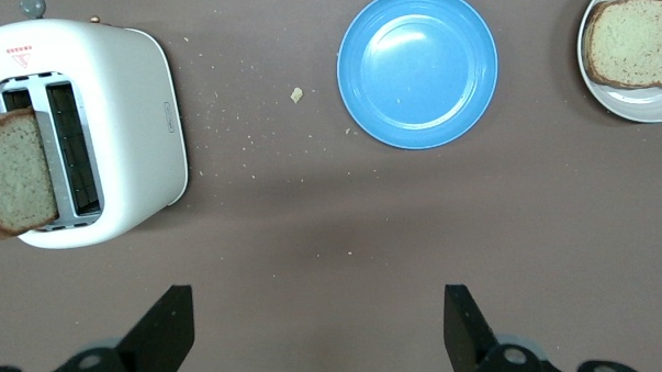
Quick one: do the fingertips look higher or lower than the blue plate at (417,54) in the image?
lower
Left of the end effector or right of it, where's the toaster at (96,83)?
left
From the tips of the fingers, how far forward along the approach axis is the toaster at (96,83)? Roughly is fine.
roughly 9 inches
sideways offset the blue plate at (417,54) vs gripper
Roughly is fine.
right by 4 inches
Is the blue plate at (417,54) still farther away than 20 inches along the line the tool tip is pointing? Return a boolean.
false
